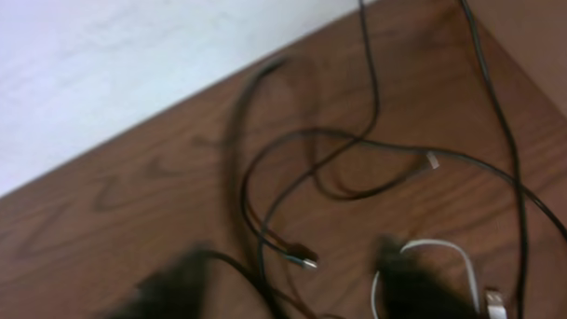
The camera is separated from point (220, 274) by 35.6 cm.
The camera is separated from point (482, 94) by 34.2 cm.
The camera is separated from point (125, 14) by 30.2 cm.
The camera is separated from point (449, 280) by 29.7 cm.
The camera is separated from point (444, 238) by 30.8 cm.
